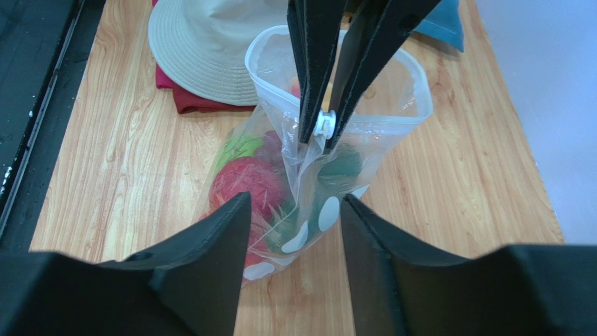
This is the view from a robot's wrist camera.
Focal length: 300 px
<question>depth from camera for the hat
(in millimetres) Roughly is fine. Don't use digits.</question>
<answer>three hundred forty millimetres</answer>
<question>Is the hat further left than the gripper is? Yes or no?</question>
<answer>yes</answer>
